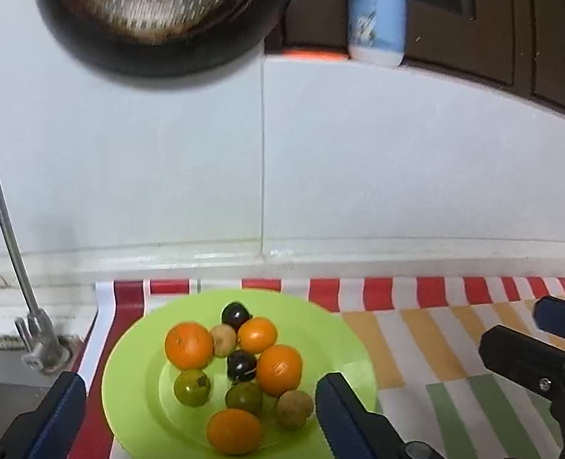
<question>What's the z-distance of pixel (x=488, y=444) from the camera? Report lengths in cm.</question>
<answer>23.4cm</answer>
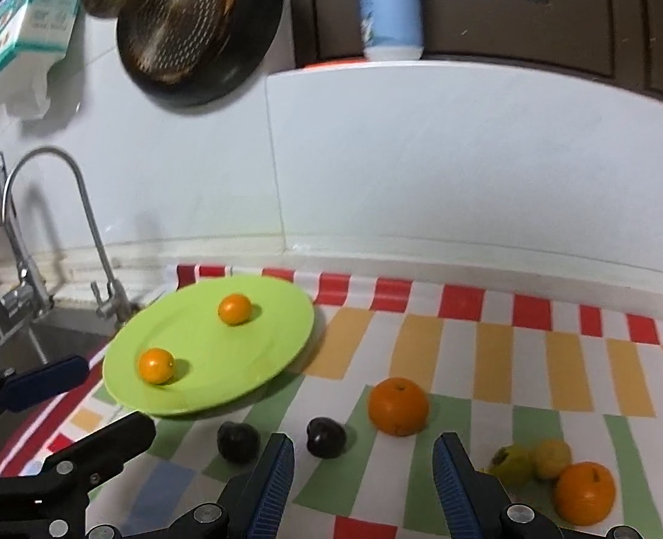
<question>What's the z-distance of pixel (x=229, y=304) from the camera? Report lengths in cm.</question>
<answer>36.6cm</answer>
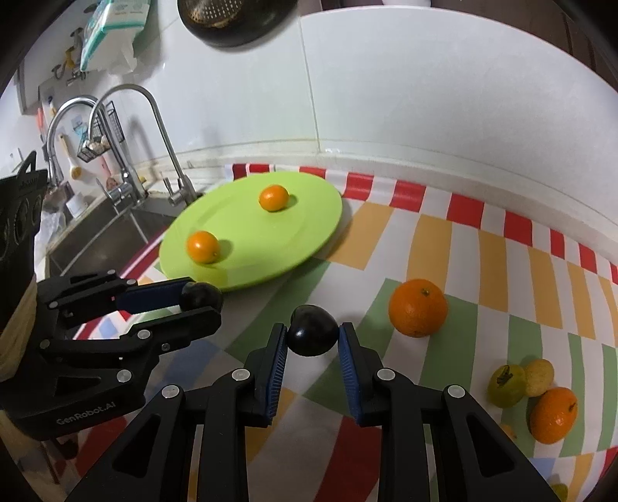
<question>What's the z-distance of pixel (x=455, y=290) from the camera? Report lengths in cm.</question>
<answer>17.3cm</answer>
